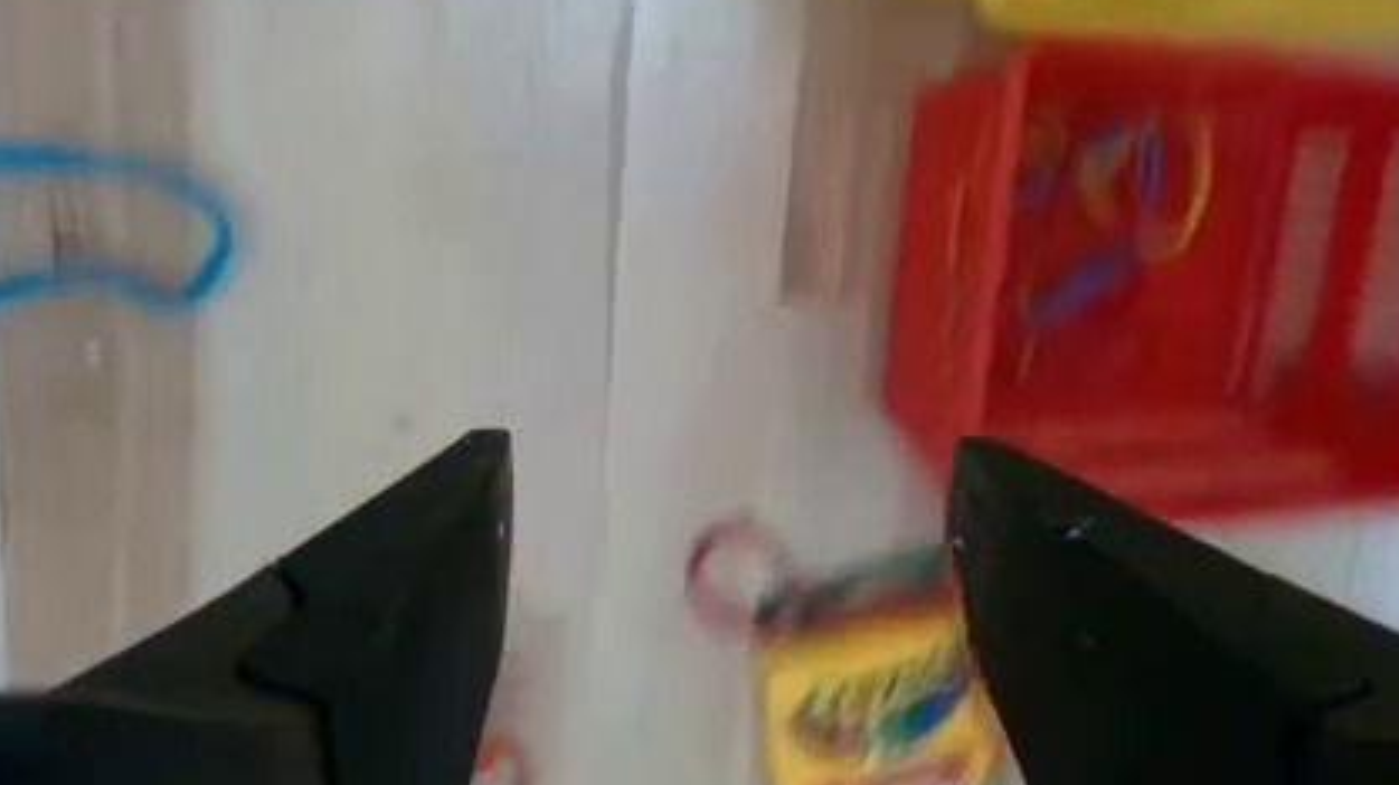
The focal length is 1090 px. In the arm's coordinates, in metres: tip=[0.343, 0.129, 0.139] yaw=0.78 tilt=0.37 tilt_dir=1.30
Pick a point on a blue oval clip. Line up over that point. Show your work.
Blue oval clip: at (28, 233)
Where the gripper would land: (470, 263)
Gap right in the image ≈ -0.091 m
Gap up in the image ≈ 0.011 m
Image right, in the arm's axes = (cos(yaw), sin(yaw)) = (cos(0.78), sin(0.78)) = (0.711, 0.703)
Image up, in the arm's axes = (-sin(yaw), cos(yaw)) = (-0.703, 0.711)
Move = gap right × image right + gap up × image up = -0.091 × (0.711, 0.703) + 0.011 × (-0.703, 0.711) = (-0.072, -0.056) m
Goal = tip + move = (0.343, 0.129) + (-0.072, -0.056) = (0.271, 0.073) m
Length of the move = √((-0.072)² + (-0.056)²) = 0.091 m
Already lined up (within 0.02 m)? 0.091 ≥ 0.02, so no
